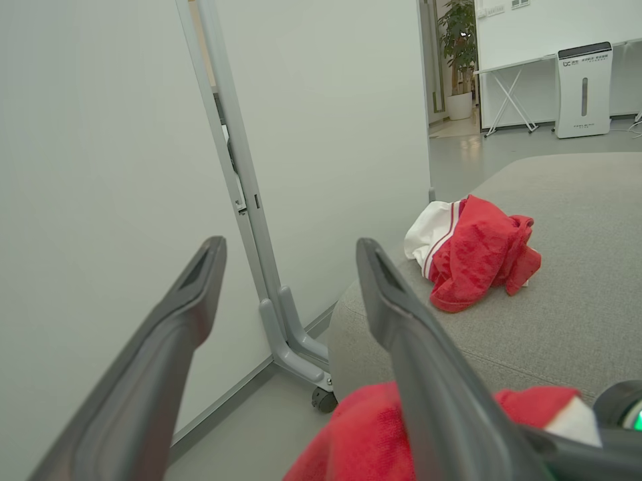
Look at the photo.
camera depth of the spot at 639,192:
28 in
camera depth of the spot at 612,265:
20 in
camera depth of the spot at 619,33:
108 in
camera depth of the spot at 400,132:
49 in
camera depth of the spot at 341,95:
38 in
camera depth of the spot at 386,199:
48 in
